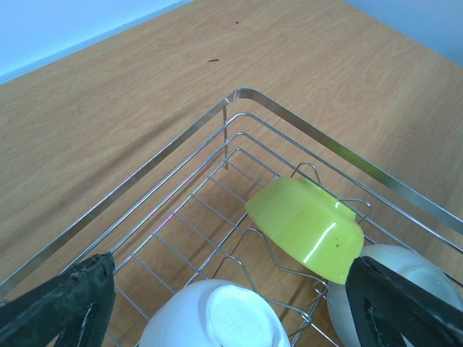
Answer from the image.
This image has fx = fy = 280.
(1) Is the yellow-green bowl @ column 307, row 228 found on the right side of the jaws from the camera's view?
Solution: yes
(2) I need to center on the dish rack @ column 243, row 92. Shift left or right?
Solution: That's right.
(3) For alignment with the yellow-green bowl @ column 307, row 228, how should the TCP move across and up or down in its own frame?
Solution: Move 5.7 centimetres to the right and 6.1 centimetres down.
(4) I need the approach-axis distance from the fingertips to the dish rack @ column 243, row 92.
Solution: That'd be 22.8 centimetres.
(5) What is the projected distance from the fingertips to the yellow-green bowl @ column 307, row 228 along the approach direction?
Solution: 10.5 centimetres more.
